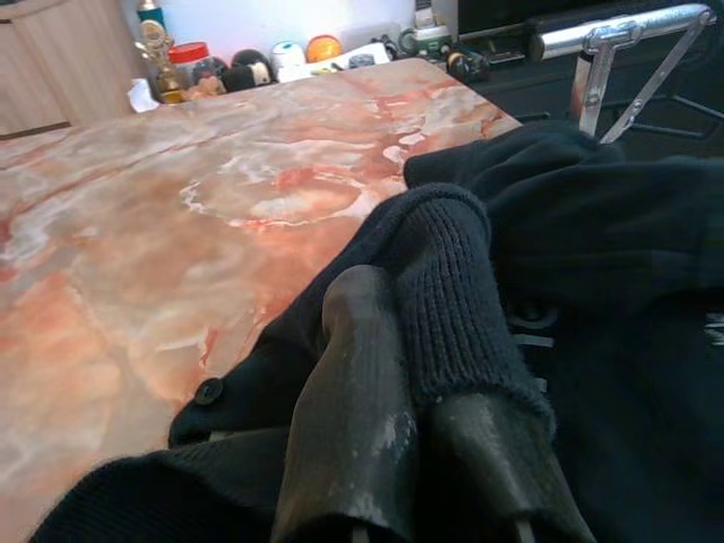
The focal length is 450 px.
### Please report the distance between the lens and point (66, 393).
24.2 centimetres.

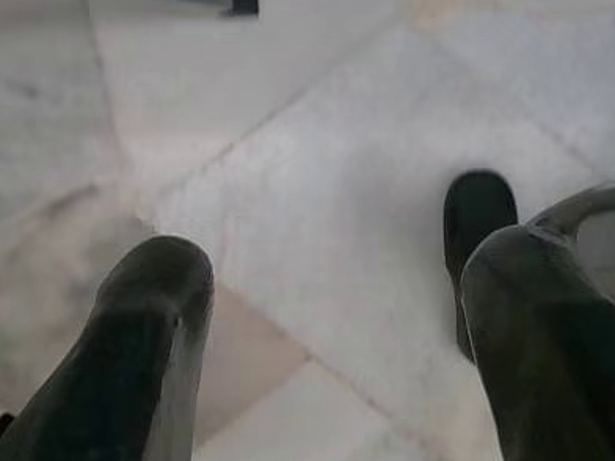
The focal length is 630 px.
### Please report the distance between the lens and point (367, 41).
59.3 centimetres.

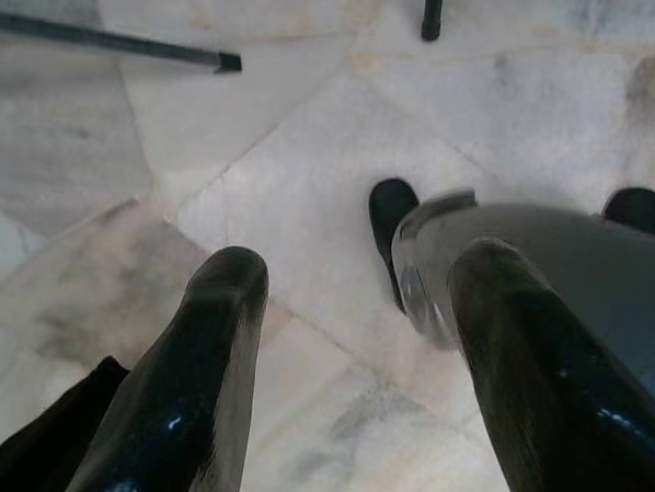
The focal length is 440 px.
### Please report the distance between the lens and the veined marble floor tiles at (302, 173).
59.5 centimetres.

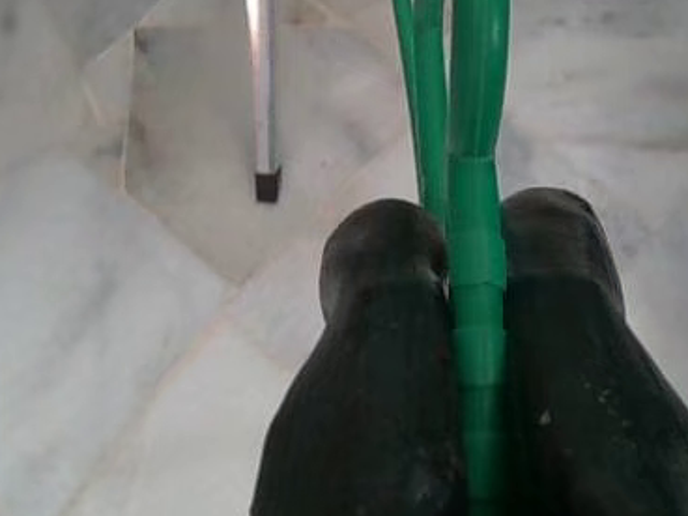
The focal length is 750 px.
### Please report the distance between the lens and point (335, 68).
80.3 centimetres.

